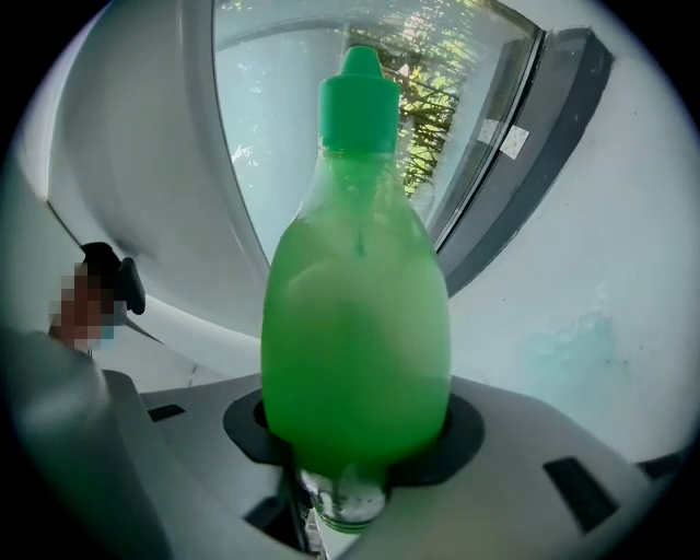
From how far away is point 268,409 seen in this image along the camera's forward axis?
0.06 meters

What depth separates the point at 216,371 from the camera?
1.464 feet

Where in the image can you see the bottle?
(356, 318)
